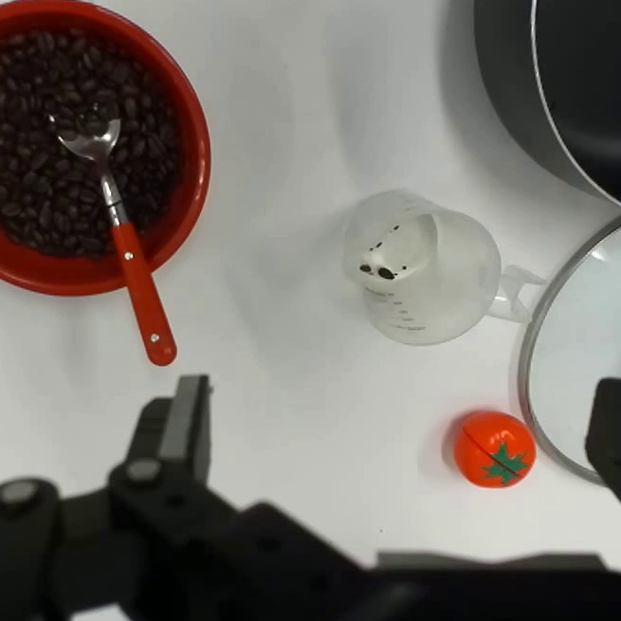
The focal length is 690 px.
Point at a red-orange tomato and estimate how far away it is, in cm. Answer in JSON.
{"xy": [495, 451], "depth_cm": 51.2}
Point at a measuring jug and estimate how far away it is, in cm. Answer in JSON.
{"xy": [418, 283], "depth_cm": 44.3}
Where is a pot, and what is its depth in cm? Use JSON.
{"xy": [506, 103], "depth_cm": 40.2}
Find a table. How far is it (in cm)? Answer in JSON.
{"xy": [312, 443], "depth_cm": 54.3}
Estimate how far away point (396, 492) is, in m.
0.57
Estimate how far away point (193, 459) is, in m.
0.12
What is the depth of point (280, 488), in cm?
55.6
